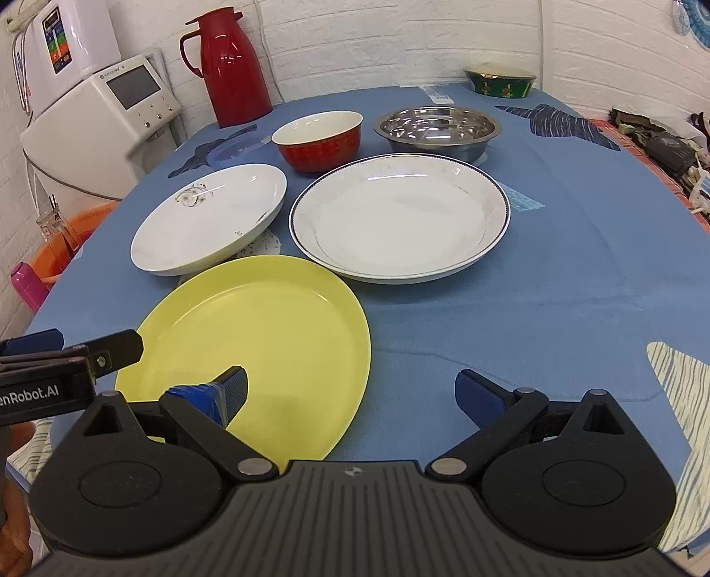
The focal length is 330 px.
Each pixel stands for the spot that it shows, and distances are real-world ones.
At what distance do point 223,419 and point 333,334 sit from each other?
111 millimetres

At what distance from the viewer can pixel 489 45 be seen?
0.58m

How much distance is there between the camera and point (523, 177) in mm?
312

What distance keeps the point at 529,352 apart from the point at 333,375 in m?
0.12

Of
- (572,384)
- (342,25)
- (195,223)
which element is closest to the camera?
(572,384)

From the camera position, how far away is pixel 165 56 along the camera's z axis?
1.983 ft

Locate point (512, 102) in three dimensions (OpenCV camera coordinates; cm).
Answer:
(31.2, -36.8, 52.4)

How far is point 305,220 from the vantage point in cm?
26.7

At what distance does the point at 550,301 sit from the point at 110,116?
2.735 feet

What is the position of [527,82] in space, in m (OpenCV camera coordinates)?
(0.356, -0.424, 0.514)

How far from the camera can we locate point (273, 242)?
29.4 cm

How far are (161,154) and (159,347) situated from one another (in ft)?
2.45

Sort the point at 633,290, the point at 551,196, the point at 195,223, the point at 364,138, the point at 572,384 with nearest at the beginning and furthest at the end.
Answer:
the point at 572,384 < the point at 633,290 < the point at 551,196 < the point at 195,223 < the point at 364,138

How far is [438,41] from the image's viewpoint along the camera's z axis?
0.59 meters

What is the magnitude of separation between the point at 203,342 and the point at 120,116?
65.0 cm

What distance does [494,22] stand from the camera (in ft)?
1.75

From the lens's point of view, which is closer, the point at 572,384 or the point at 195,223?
the point at 572,384

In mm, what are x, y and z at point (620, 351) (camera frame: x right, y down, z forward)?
(173, 41, 161)

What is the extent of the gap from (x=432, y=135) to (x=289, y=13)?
0.55m

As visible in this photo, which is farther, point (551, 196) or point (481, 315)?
point (551, 196)

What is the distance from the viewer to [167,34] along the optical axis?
55.8 centimetres

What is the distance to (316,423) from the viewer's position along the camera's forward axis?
0.17m
